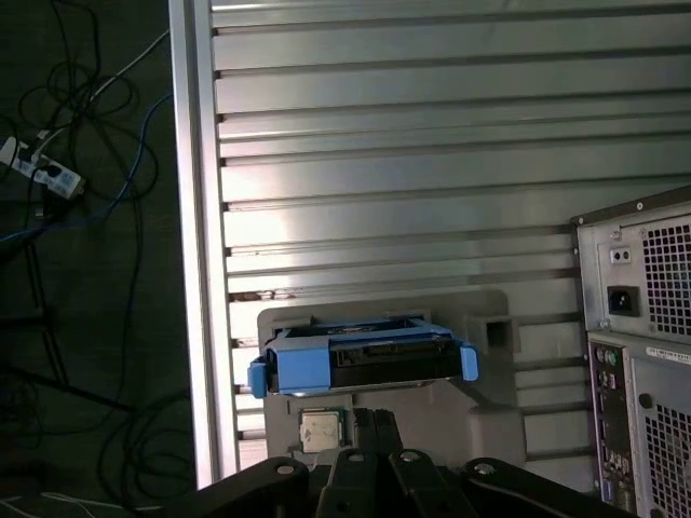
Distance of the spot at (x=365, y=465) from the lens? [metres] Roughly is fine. approx. 0.11 metres
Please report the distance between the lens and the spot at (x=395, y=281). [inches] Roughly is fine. approx. 15 inches
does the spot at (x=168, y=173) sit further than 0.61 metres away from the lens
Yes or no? yes
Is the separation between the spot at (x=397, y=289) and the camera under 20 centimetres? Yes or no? no
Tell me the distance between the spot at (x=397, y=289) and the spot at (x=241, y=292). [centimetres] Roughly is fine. approx. 14 centimetres
